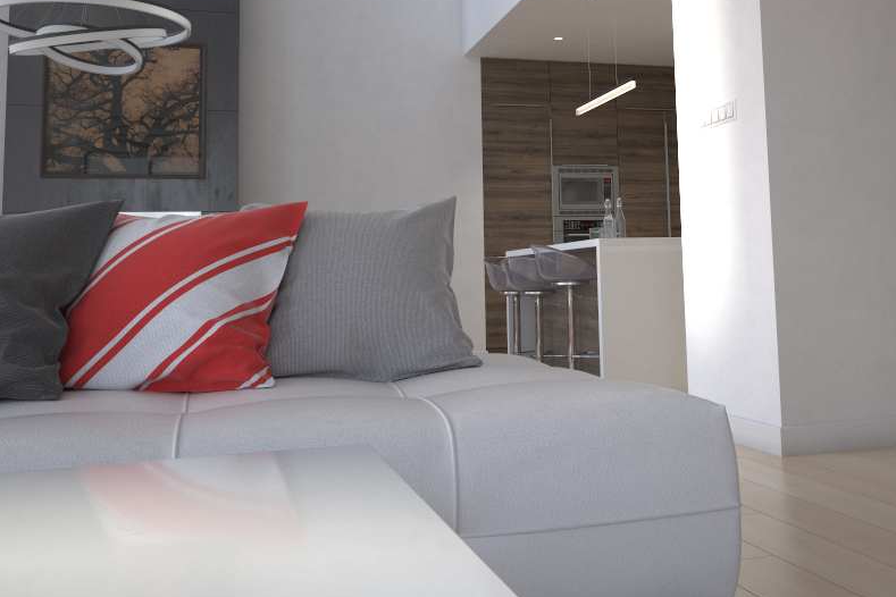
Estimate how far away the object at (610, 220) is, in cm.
594.8
